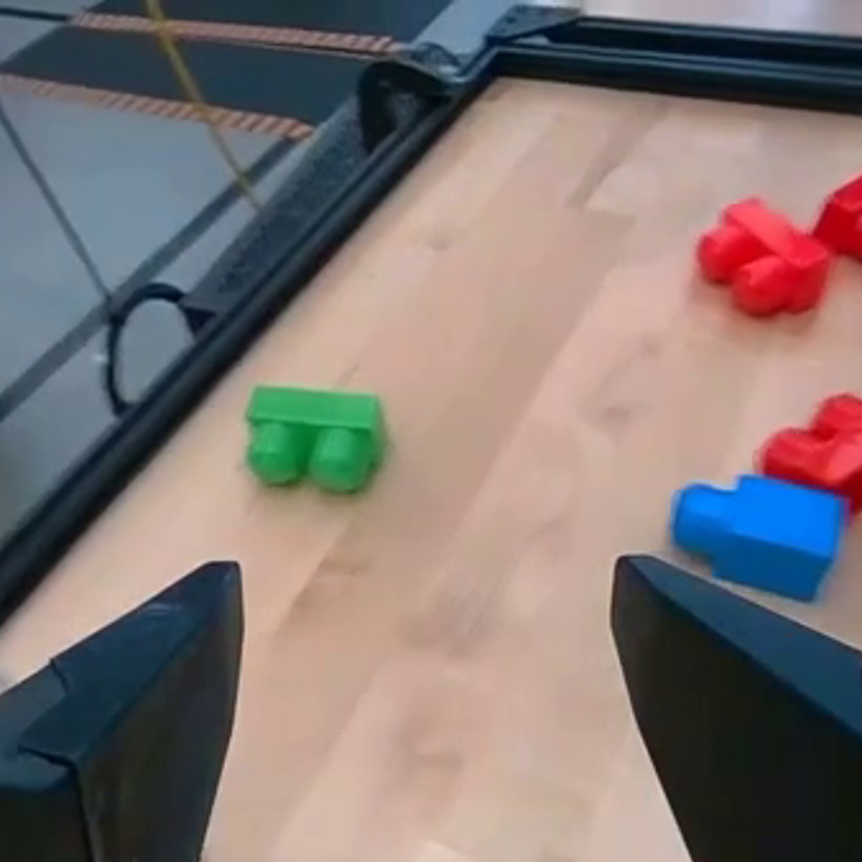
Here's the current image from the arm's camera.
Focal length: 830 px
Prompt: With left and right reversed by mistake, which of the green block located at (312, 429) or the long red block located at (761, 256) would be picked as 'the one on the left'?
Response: The long red block

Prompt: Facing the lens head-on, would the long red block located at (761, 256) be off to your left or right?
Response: Left

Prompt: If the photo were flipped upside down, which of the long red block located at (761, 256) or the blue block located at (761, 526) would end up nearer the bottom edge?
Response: The long red block

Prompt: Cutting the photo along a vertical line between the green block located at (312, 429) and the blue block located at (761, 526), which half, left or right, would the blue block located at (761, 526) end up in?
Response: Right

